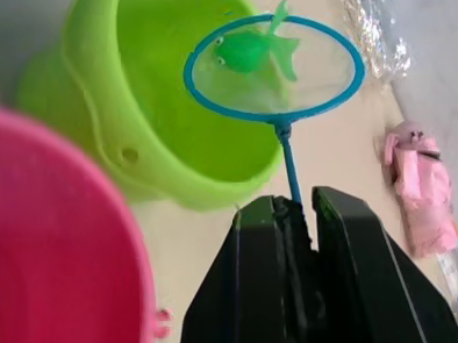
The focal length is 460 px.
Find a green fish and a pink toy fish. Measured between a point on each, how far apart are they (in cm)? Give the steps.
Green fish: pixel (242, 51), depth ≈ 18.0 cm
Pink toy fish: pixel (421, 176), depth ≈ 54.7 cm
Offset in the image plane ≈ 19.9 cm
Depth offset = 54.7 - 18.0 = 36.7 cm
Total distance = sqrt(offset in the image plane^2 + depth offset^2) = sqrt(19.9^2 + 36.7^2) = 41.7 cm
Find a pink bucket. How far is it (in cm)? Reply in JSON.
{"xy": [38, 270], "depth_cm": 17.8}
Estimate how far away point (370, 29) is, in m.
0.56
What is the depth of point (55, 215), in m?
0.17
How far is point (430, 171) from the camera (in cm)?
55.0
